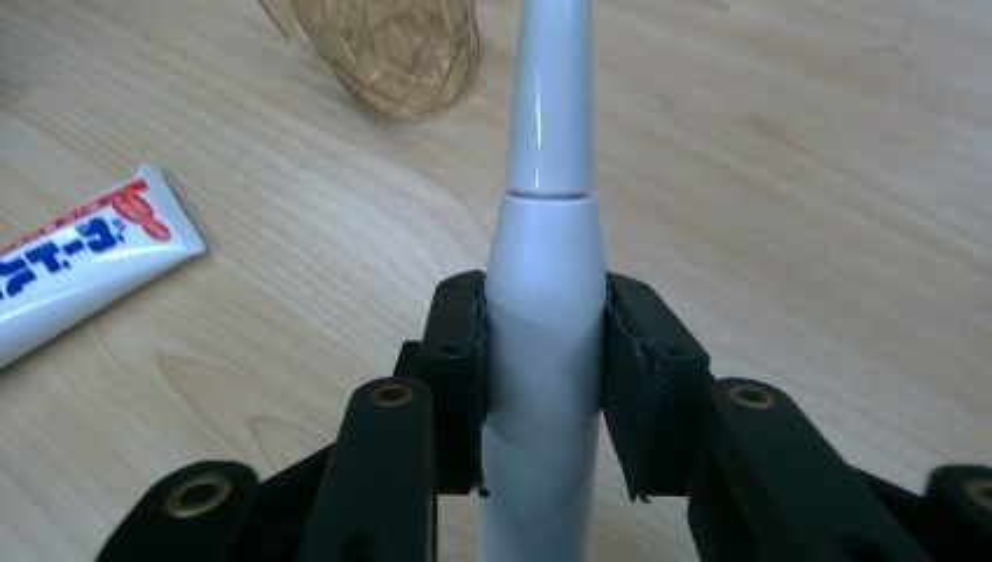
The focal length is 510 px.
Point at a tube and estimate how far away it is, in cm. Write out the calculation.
Position in the image: (125, 237)
Edge pixels: (54, 222), (101, 305)
Span in pixels = sqrt((101 - 54)**2 + (305 - 222)**2) = 95 px
True span ~ 4.4 cm
Distance from the camera = focal length * true span / span in pixels = 510 * 4.4 / 95 = 23.6 cm
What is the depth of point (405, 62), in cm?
21.6
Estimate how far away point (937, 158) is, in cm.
21.0
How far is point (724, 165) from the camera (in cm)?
22.1
